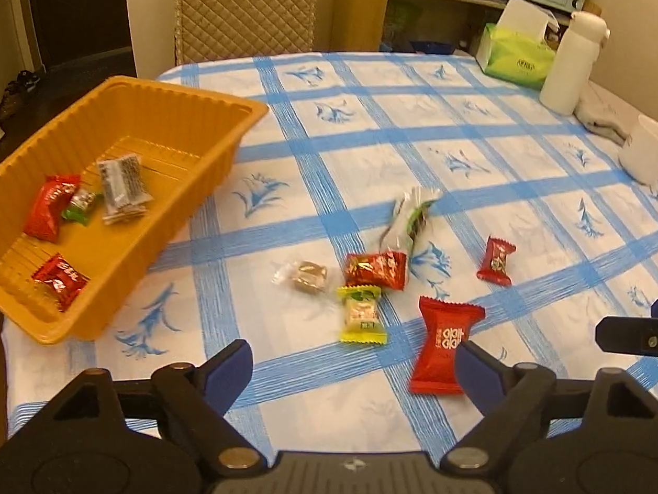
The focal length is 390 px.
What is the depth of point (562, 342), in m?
0.285
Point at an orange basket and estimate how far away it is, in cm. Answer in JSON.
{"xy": [196, 176], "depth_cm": 26.2}
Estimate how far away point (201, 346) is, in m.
0.248
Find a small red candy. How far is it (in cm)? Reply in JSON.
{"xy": [495, 260], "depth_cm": 31.3}
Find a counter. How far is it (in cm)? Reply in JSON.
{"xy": [468, 140], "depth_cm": 46.3}
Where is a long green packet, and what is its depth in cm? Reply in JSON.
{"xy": [409, 223], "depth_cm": 31.0}
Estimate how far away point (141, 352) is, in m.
0.237
